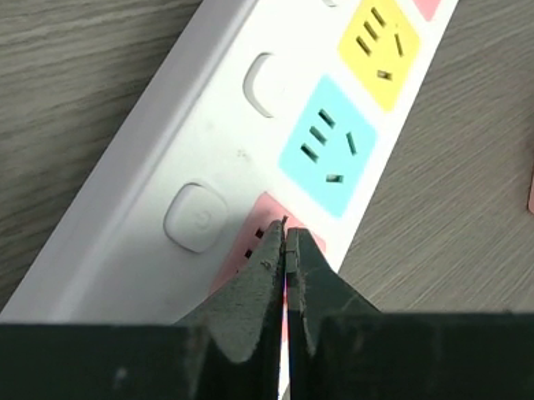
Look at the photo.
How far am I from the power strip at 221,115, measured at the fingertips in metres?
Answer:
Around 0.038m, I'd say.
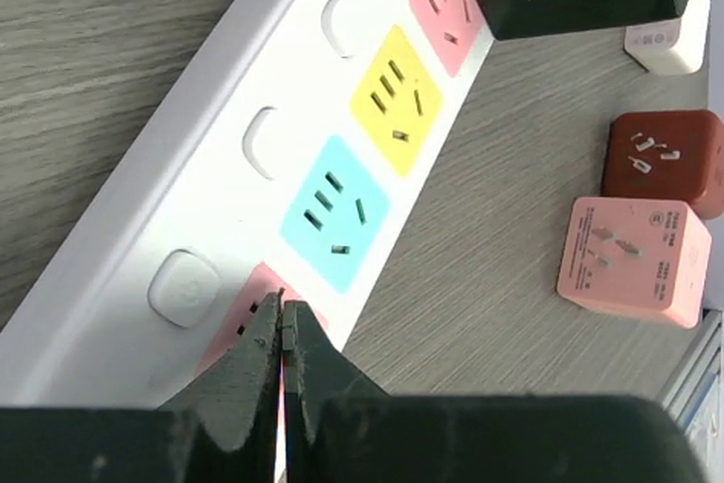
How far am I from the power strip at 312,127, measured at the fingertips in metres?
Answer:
Around 0.048m, I'd say.
